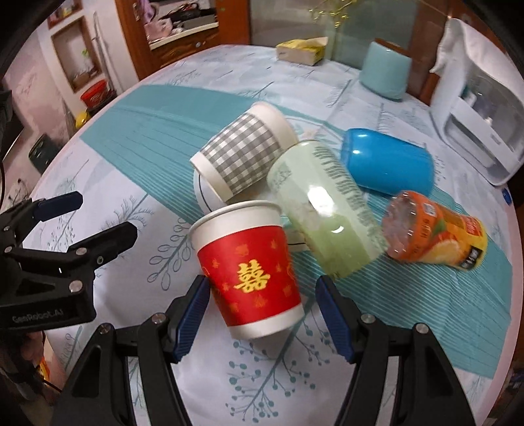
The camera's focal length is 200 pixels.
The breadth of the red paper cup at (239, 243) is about 5 cm.
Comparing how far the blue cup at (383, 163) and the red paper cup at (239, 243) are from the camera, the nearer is the red paper cup.
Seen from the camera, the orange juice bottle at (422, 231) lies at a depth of 12 cm.
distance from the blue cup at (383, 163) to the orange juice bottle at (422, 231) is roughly 8 cm
